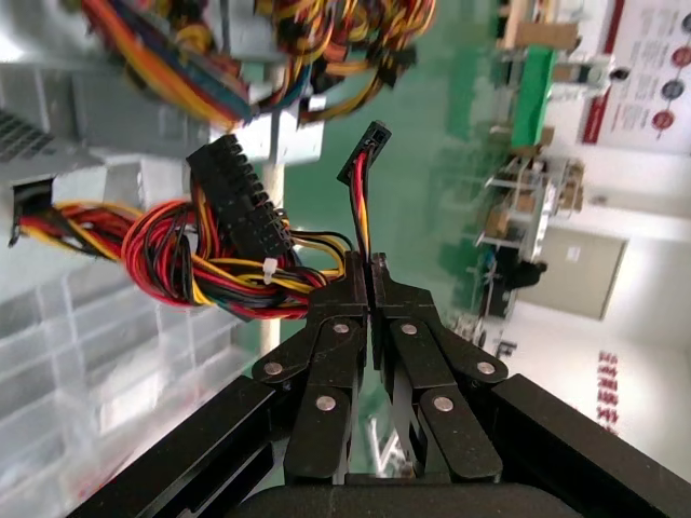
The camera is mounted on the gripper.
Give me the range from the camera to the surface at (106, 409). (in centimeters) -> I'd say 44.8 cm.
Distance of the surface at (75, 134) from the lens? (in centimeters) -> 37.0 cm or so.
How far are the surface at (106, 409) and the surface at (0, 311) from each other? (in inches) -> Just about 5.9 in.
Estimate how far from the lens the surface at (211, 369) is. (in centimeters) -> Close to 57.9 cm.
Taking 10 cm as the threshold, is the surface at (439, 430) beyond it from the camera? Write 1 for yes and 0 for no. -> 0
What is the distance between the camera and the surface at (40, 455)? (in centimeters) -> I'd say 39.5 cm.
